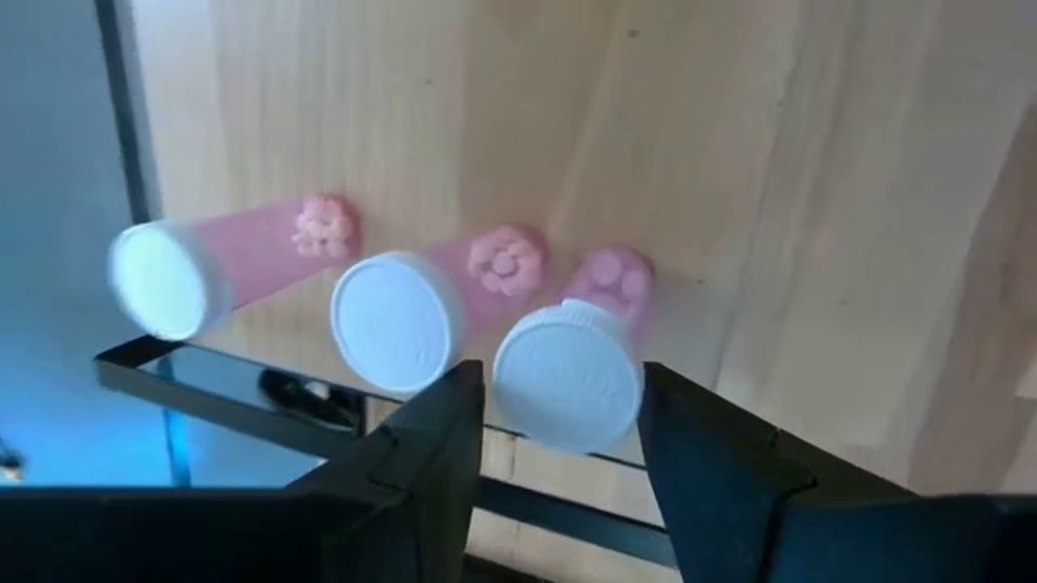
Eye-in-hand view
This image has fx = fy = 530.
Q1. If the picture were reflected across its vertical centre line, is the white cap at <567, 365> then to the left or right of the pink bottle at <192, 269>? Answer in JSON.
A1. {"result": "left"}

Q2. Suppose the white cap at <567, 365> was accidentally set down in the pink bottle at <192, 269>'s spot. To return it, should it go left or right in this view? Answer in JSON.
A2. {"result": "right"}

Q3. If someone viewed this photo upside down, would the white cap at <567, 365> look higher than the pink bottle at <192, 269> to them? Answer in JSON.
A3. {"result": "yes"}

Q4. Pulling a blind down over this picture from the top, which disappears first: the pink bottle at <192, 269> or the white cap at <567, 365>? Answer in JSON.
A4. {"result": "the pink bottle"}

